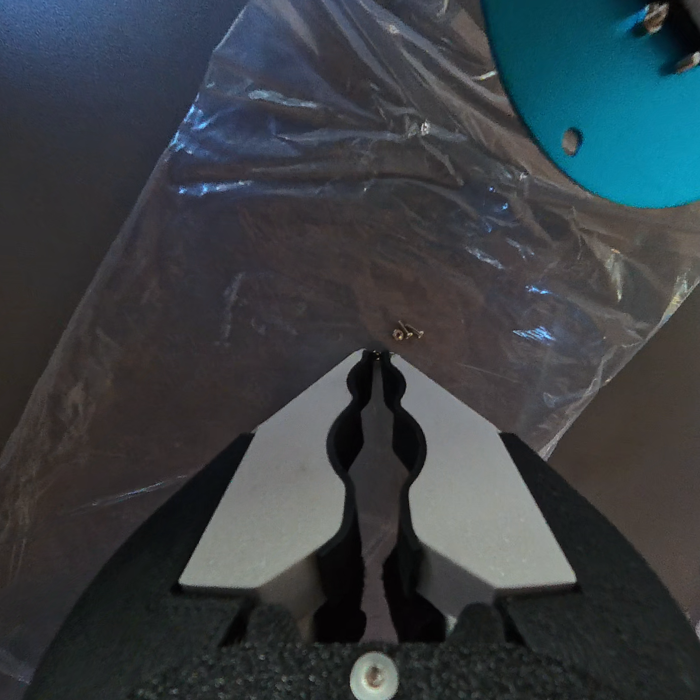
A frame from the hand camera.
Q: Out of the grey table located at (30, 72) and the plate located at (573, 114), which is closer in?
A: The plate
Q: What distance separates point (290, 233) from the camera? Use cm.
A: 15.0cm
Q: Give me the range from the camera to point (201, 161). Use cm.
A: 14.7cm
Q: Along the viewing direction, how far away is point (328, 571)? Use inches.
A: 2.6in
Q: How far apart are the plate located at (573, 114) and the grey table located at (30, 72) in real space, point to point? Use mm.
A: 158mm
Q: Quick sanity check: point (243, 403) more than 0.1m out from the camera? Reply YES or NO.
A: YES
